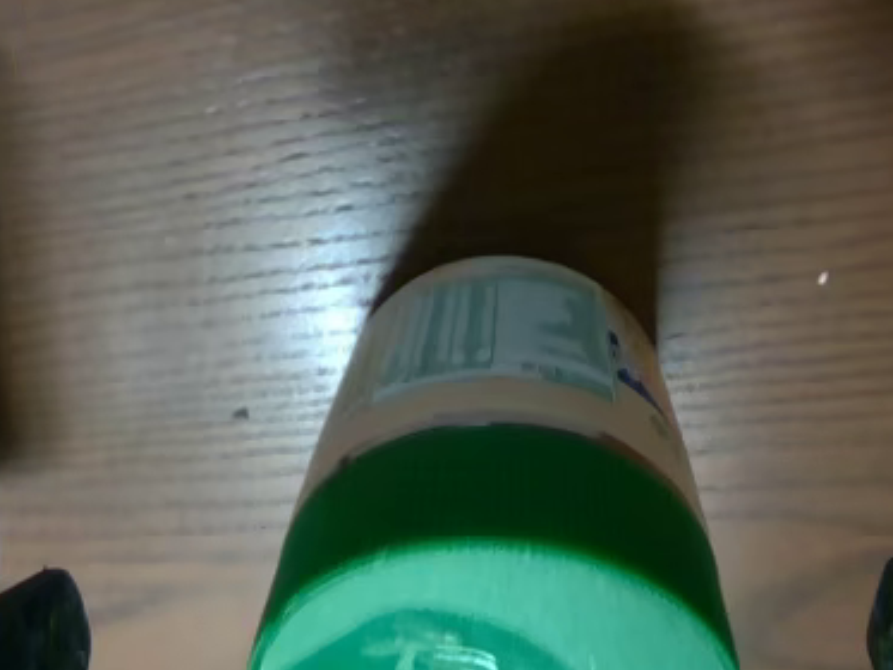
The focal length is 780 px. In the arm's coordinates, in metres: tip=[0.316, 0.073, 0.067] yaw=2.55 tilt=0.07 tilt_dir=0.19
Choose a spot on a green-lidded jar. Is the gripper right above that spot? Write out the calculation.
Green-lidded jar: at (496, 644)
Spot straight below the gripper: (462, 635)
Gap right in the image: about 0.004 m
Gap up in the image: about -0.001 m
Image right, in the arm's axes = (cos(yaw), sin(yaw)) = (cos(2.55), sin(2.55)) = (-0.830, 0.558)
Image up, in the arm's axes = (-sin(yaw), cos(yaw)) = (-0.558, -0.830)
Move = gap right * image right + gap up * image up = 0.004 * (-0.830, 0.558) + (-0.001) * (-0.558, -0.830) = (-0.003, 0.003) m
Target = tip + move = (0.316, 0.073) + (-0.003, 0.003) = (0.313, 0.076) m
Distance to move = sqrt((-0.003)^2 + 0.003^2) = 0.004 m
Lined up (within 0.02 m)? 0.004 < 0.02, so yes
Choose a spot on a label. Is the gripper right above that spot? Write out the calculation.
Label: at (501, 343)
Spot straight below the gripper: (462, 635)
Gap right in the image: about 0.004 m
Gap up in the image: about 0.019 m
Image right, in the arm's axes = (cos(yaw), sin(yaw)) = (cos(2.55), sin(2.55)) = (-0.830, 0.558)
Image up, in the arm's axes = (-sin(yaw), cos(yaw)) = (-0.558, -0.830)
Move = gap right * image right + gap up * image up = 0.004 * (-0.830, 0.558) + 0.019 * (-0.558, -0.830) = (-0.014, -0.014) m
Target = tip + move = (0.316, 0.073) + (-0.014, -0.014) = (0.302, 0.059) m
Distance to move = sqrt((-0.014)^2 + (-0.014)^2) = 0.01980 m
Lined up (within 0.02 m)? 0.01980 < 0.02, so yes
